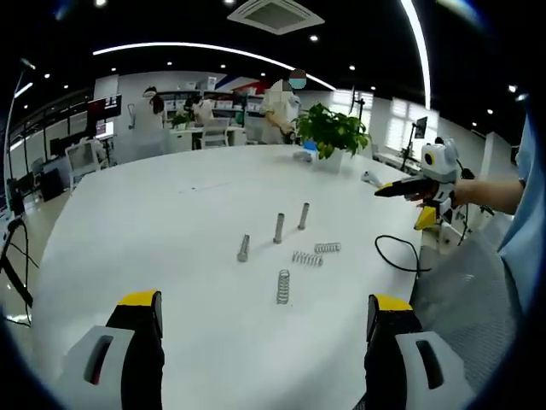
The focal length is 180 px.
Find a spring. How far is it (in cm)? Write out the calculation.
Pixel: (311, 260)
Edge pixels: (292, 255), (322, 261)
Size in pixels = √((322 - 292)² + (261 - 255)²) = 31 px
Physical size ≈ 5.2 cm
Distance from the camera = focal length × physical size / size in pixels = 180 × 5.2 / 31 = 30.2 cm
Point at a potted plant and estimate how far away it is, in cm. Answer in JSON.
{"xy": [336, 132], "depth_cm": 71.8}
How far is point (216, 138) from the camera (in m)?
2.894
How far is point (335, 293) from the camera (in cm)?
23.2
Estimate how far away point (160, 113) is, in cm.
180.4
